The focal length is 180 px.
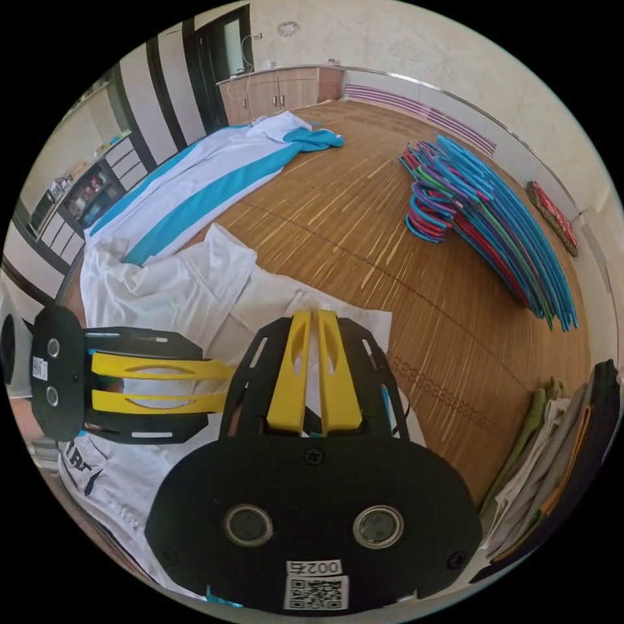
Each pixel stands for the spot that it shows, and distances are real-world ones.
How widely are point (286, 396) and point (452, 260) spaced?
0.360 m

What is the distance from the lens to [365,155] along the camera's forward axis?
0.397 m

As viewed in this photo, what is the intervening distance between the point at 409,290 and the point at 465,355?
134 millimetres

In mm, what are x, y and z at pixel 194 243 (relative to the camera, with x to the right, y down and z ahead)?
(-212, -127, 263)

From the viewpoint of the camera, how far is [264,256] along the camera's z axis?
25.2cm

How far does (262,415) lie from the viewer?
60 mm

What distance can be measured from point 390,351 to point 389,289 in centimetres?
8.7

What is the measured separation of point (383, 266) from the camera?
25.4 cm

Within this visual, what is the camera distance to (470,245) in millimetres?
293

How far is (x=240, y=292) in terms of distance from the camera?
220mm

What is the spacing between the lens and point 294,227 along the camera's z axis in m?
0.274

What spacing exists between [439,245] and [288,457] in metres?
0.381

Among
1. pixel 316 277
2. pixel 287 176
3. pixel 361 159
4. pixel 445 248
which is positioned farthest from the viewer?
pixel 361 159

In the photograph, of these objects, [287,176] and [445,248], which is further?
[287,176]

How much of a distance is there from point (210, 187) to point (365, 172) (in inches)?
14.72

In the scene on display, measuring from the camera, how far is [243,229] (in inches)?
10.69

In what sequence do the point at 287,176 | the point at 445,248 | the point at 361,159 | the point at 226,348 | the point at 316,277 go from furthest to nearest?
1. the point at 361,159
2. the point at 287,176
3. the point at 445,248
4. the point at 316,277
5. the point at 226,348

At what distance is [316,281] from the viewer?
240 millimetres

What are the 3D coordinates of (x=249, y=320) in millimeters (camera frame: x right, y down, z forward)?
(-80, 5, 212)

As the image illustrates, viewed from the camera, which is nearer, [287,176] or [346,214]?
[346,214]

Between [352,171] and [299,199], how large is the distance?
17.9 centimetres

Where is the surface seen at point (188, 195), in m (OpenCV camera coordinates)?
(-0.305, -0.290, 0.317)

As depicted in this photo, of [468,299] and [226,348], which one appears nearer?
[226,348]
